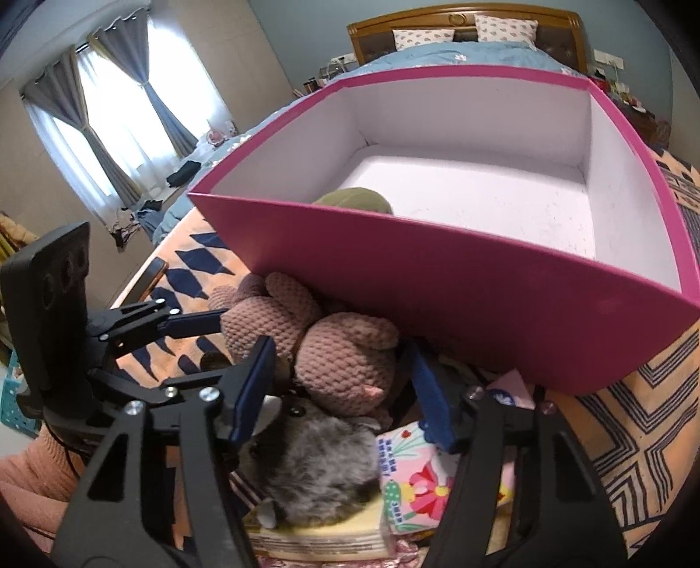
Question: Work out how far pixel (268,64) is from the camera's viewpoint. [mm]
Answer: 2016

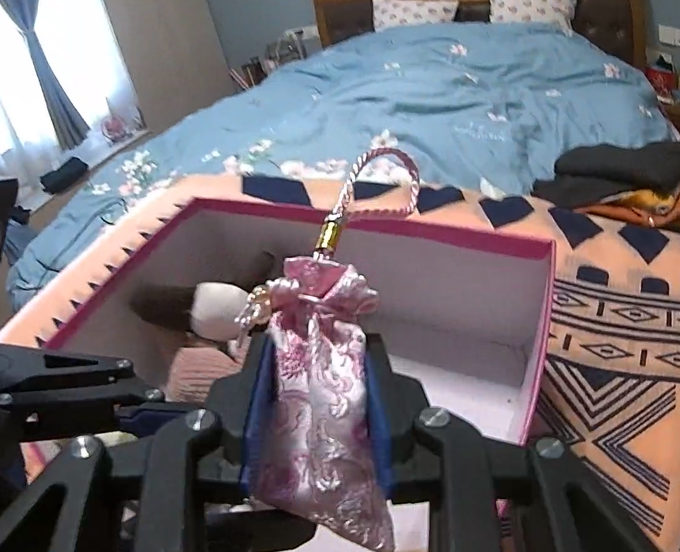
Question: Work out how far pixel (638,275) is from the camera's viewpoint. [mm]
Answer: 275

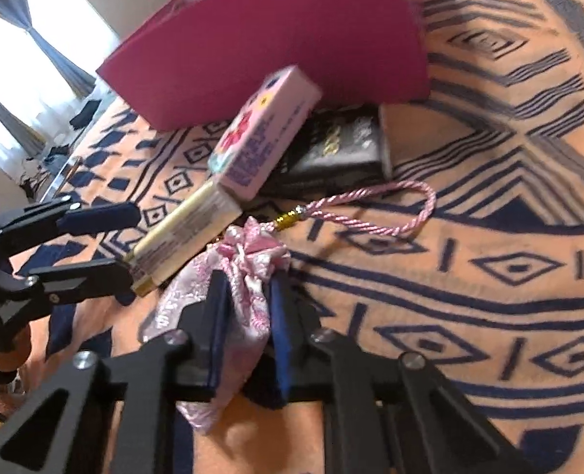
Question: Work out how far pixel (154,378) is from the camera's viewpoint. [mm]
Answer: 61

